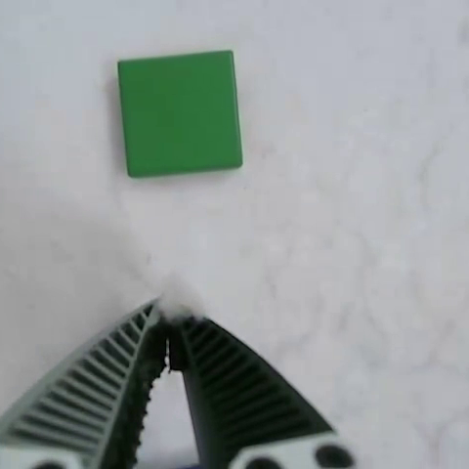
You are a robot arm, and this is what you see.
Query: Would the green square @ (179, 114) go between two walls 2 in apart?
Result: Yes
Query: From this vantage point, how far off is the green square @ (179, 114)?
Result: 5.2 in.
